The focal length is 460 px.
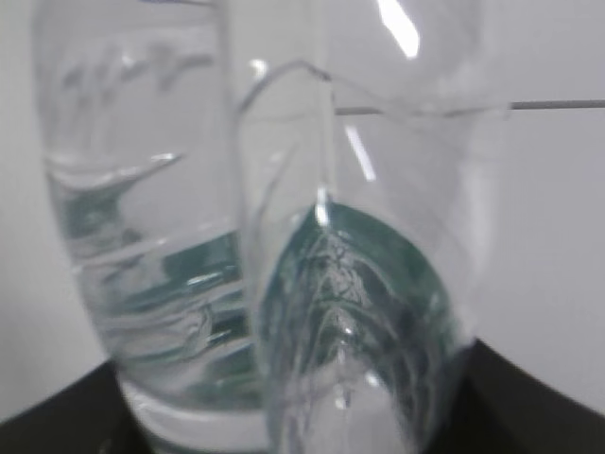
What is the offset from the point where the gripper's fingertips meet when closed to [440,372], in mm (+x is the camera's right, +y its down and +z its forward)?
(25, 3, -40)

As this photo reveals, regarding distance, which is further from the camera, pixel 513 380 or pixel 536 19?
pixel 536 19

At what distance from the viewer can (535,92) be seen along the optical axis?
0.860ft

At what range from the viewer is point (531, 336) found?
0.852 feet

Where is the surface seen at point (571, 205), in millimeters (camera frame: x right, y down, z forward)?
(146, -2, 257)

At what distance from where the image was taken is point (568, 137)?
10.14 inches

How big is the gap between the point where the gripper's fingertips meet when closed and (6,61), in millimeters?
187

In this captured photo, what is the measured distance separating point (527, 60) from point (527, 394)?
0.24 m

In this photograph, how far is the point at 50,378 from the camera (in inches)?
9.22

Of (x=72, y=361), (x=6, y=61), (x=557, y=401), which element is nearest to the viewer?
(x=557, y=401)

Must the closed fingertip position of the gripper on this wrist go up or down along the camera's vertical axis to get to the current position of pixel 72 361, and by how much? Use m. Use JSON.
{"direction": "down", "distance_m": 0.056}

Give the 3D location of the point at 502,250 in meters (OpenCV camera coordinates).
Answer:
(0.112, 0.023, 0.263)

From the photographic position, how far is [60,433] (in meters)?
0.06

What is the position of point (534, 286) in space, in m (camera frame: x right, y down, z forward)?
(0.127, 0.042, 0.259)

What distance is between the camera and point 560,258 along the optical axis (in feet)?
0.84

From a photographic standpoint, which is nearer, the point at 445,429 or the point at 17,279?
the point at 445,429

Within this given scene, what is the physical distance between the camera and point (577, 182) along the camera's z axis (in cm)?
25.6

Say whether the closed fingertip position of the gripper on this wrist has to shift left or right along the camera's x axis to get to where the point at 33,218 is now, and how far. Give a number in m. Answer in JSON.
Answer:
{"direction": "left", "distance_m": 0.129}

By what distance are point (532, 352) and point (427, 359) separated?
0.21 m

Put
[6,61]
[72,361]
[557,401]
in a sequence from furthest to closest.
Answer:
[72,361], [6,61], [557,401]

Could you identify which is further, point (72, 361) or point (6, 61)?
point (72, 361)

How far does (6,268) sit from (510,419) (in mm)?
216

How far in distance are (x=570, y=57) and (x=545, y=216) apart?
8.8 cm

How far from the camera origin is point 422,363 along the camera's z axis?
0.09 meters

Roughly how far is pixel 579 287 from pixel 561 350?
0.120ft

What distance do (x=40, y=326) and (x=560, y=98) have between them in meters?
0.30

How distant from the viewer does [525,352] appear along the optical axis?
10.27 inches
